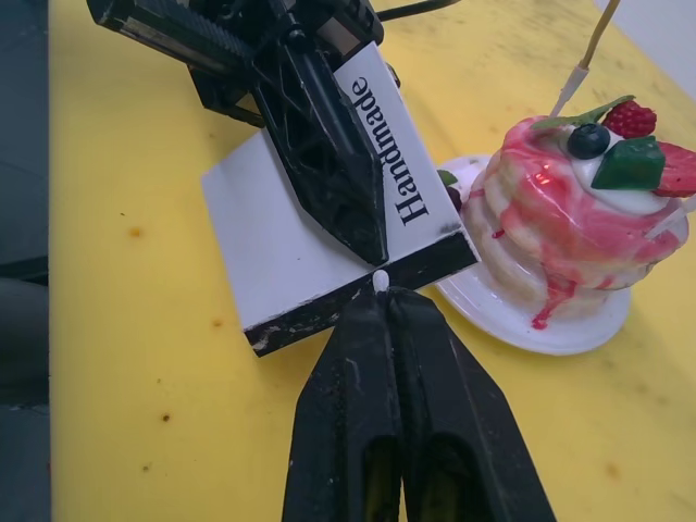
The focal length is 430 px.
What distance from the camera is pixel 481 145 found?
0.887 ft

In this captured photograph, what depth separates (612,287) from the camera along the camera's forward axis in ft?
0.57

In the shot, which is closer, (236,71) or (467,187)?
(236,71)

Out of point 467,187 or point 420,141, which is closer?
point 420,141

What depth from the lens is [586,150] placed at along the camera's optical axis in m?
0.16

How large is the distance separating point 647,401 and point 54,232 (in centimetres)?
28.0

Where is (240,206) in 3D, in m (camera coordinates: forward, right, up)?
(0.153, -0.038, 0.019)

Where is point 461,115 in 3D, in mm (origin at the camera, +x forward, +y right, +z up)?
(285, 78, 97)

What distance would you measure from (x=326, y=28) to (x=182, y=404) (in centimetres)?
13.8

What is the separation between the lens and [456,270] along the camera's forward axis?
122 mm

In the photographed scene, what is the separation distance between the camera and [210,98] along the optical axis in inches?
5.66

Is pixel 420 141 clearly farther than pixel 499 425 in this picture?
Yes

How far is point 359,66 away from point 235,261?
0.08 m

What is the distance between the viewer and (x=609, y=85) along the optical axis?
35.8 cm

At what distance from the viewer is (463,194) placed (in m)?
0.22

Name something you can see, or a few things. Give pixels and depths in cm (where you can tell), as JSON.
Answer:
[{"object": "matchbox", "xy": [274, 246], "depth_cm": 14.2}, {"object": "match", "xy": [382, 280]}]

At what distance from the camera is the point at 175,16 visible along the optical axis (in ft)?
0.35

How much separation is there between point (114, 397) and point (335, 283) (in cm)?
9.2
